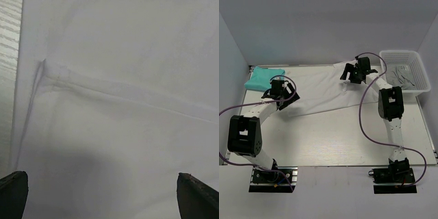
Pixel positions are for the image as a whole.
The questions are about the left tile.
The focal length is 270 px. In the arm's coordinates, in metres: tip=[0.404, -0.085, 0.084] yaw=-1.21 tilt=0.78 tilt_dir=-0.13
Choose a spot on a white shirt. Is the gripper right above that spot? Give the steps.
White shirt: pixel (170, 63)
Spot straight below the gripper: (66, 152)
Gap right in the image ≈ 0.090 m
Gap up in the image ≈ 0.070 m
Image right, in the arm's axes = (cos(yaw), sin(yaw)) = (cos(-1.21), sin(-1.21)) = (0.353, -0.936)
Image up, in the arm's axes = (-sin(yaw), cos(yaw)) = (0.936, 0.353)
Move = gap right · image right + gap up · image up = 0.090 · (0.353, -0.936) + 0.070 · (0.936, 0.353) = (0.097, -0.060) m
Goal = tip + move = (0.404, -0.085) + (0.097, -0.060) = (0.501, -0.145) m
Distance to move = √(0.097² + (-0.060)²) = 0.114 m
Lined up (within 0.02 m)? 0.114 ≥ 0.02, so no
